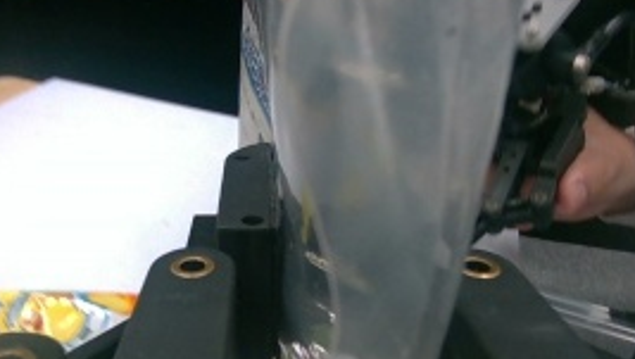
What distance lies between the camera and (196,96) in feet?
3.09

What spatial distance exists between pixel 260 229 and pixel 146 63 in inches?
39.63

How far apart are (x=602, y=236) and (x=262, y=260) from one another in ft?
4.12

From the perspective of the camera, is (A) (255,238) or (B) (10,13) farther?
(B) (10,13)

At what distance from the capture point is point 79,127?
493 millimetres

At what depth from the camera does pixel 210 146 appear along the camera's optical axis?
19.35 inches

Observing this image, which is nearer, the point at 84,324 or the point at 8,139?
the point at 84,324

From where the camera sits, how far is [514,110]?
0.969 ft

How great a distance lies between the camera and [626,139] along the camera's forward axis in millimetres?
334

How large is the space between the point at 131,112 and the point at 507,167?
15.42 inches

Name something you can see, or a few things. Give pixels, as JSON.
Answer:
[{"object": "film", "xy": [365, 222]}]

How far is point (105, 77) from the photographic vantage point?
3.601 feet

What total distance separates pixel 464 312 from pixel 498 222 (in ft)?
0.71

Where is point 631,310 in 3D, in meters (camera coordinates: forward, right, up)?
(1.465, 0.857, -0.361)

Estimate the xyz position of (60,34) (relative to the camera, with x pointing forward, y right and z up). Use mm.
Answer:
(1162, -593, 335)

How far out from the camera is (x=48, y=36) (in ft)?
3.91

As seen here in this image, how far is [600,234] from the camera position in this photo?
1166 mm

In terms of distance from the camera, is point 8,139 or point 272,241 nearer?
point 272,241
